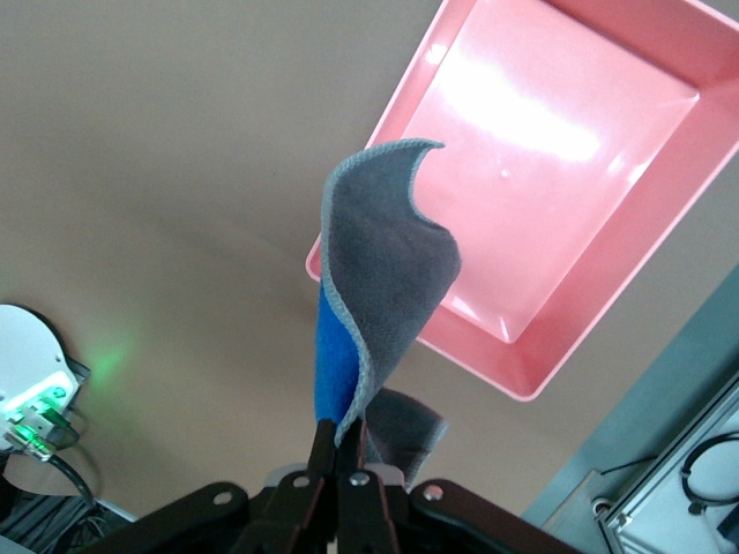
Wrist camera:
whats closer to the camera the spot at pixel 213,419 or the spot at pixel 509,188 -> the spot at pixel 509,188
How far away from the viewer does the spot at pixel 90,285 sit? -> ~56.8 centimetres
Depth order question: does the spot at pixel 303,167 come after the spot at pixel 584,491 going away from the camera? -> no
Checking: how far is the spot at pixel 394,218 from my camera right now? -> ~19.3 centimetres
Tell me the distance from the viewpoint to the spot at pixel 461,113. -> ~44.0 centimetres
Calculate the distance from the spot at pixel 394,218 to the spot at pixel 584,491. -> ~156.9 centimetres
